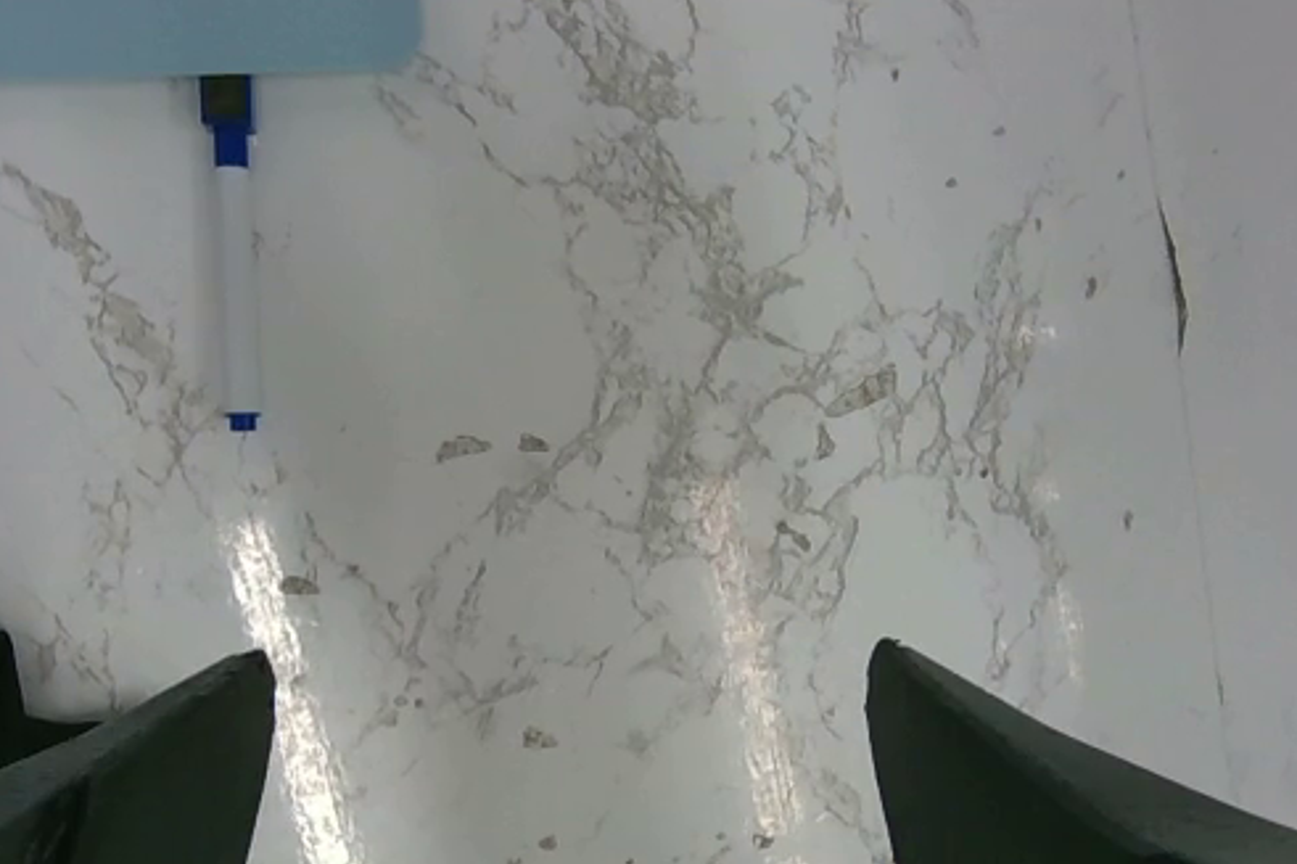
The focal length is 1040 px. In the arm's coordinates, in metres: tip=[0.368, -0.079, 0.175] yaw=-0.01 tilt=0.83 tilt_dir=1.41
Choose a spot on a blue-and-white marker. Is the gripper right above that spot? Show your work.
Blue-and-white marker: pixel (225, 99)
Spot straight below the gripper: (484, 569)
Offset right in the picture ≈ -0.069 m
Offset up in the picture ≈ 0.128 m
Picture right, in the arm's axes = (cos(yaw), sin(yaw)) = (cos(-0.01), sin(-0.01)) = (1.000, -0.010)
Picture up, in the arm's axes = (-sin(yaw), cos(yaw)) = (0.010, 1.000)
Move = offset right × picture right + offset up × picture up = -0.069 × (1.000, -0.010) + 0.128 × (0.010, 1.000) = (-0.068, 0.129) m
Goal = tip + move = (0.368, -0.079) + (-0.068, 0.129) = (0.300, 0.050) m
Distance to move = √((-0.068)² + 0.129²) = 0.146 m
Lined up (within 0.02 m)? 0.146 ≥ 0.02, so no
